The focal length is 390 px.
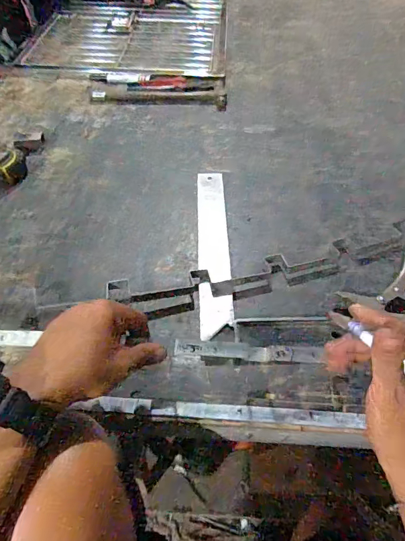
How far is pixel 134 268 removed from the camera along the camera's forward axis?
1.795ft

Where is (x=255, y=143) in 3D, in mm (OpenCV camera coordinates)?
(100, -243, 739)

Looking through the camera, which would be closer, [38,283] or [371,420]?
[371,420]

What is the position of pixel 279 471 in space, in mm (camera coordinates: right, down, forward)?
(199, 514, 1010)

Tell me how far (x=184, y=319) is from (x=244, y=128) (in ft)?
1.49

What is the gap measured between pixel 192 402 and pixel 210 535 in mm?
770

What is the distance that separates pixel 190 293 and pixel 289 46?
80.7 centimetres

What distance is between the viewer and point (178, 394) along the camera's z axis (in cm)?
44.2

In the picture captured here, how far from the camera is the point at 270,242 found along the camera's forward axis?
1.920ft

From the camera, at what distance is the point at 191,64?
1.00 m

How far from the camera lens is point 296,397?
0.44m

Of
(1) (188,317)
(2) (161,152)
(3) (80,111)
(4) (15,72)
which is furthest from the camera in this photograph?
(4) (15,72)

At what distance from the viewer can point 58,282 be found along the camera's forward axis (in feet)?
1.74

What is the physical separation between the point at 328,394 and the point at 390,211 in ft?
1.12

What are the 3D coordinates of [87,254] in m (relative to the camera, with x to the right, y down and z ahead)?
(-0.165, -0.023, 0.565)

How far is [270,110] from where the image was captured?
32.05 inches

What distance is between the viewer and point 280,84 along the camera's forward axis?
87.9 cm

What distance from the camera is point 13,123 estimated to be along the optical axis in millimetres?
782

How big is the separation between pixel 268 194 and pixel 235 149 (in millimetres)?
135

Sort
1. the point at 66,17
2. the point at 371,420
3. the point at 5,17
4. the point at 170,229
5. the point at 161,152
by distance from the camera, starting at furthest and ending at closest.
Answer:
the point at 5,17
the point at 66,17
the point at 161,152
the point at 170,229
the point at 371,420

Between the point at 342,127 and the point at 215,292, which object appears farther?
the point at 342,127

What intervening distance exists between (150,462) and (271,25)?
1256mm

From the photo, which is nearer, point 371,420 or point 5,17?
point 371,420
